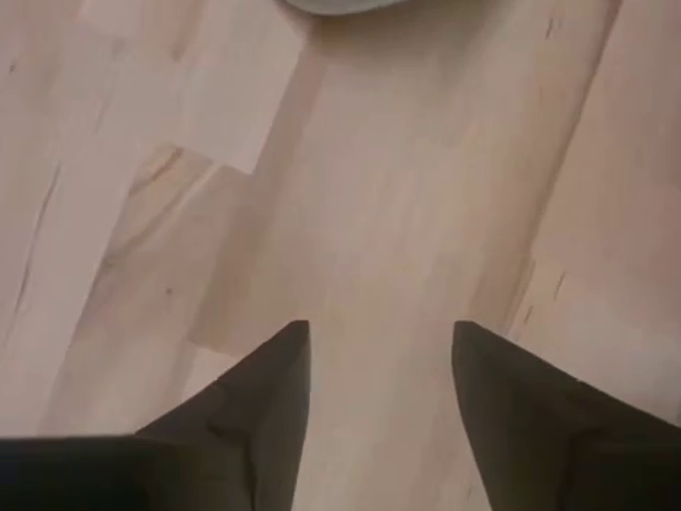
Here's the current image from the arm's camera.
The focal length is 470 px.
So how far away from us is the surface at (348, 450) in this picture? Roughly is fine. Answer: approx. 0.22 meters
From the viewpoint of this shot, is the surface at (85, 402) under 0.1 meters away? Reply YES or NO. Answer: NO
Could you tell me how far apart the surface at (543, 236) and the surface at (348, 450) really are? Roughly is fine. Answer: approx. 0.14 meters
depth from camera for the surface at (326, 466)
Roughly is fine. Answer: approx. 0.22 meters
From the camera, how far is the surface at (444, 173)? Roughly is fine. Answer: approx. 0.23 meters
